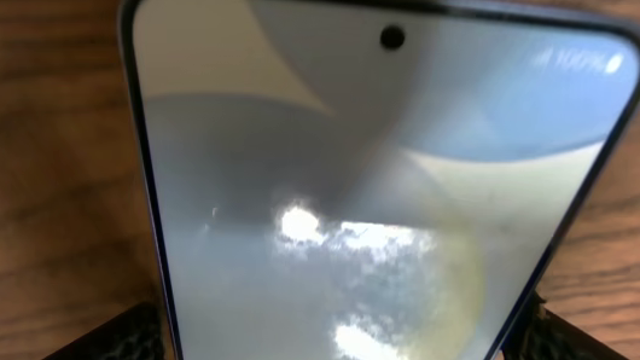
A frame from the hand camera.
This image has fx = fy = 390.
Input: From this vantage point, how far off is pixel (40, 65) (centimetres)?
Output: It's 6.5 centimetres away.
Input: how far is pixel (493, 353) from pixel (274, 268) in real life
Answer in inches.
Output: My estimate is 2.4 inches.
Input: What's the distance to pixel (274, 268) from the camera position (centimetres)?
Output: Roughly 8.1 centimetres from the viewpoint.
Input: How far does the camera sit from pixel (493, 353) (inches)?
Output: The depth is 3.8 inches.
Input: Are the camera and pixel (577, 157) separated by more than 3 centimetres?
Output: Yes.
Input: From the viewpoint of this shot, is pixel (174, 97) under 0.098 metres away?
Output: Yes.
